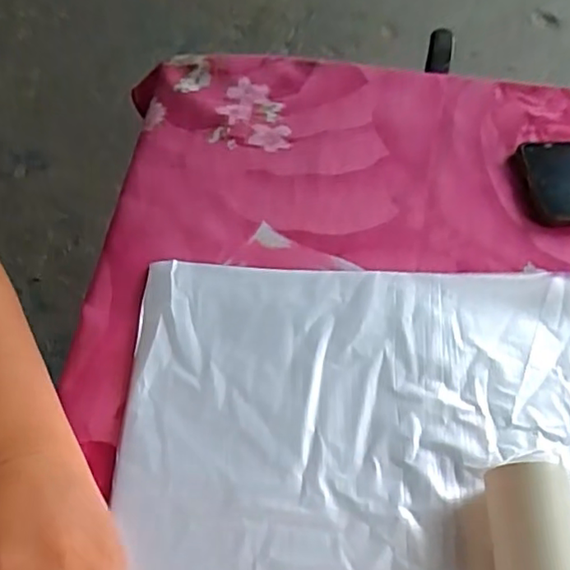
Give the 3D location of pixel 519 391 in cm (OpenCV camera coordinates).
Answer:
(13.4, 6.6, 36.0)

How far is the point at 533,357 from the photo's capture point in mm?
374

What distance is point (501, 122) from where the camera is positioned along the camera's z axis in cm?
50.6

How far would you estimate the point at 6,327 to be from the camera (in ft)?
0.944

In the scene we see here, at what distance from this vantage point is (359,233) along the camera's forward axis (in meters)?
0.429

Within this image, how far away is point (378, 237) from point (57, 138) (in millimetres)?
1039

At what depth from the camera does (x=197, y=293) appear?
0.385 meters

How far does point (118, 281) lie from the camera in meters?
0.392

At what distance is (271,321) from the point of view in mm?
371

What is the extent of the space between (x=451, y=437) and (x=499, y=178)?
20.8 centimetres

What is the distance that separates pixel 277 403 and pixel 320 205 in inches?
6.21

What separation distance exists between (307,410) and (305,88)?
27.4 cm

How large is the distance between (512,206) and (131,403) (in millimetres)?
294

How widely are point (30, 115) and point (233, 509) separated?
3.981ft

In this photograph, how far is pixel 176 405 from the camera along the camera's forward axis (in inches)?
13.29

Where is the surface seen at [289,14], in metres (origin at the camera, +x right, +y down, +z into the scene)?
(-0.005, -0.559, 1.404)

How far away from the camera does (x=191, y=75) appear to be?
1.680 feet

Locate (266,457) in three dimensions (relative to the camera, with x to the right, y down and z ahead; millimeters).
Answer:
(-12, 98, 323)
